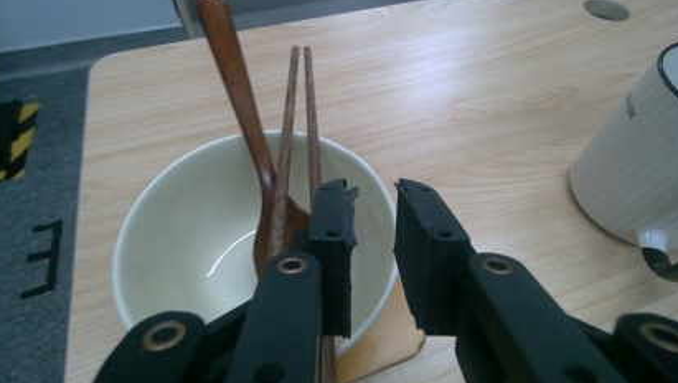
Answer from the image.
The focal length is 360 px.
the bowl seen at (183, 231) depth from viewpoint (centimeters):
18.4
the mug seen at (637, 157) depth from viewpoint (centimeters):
19.7
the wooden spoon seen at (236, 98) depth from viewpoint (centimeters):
18.2
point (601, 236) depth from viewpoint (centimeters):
23.5
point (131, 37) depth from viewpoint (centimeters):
128.8
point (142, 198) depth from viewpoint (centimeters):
16.1
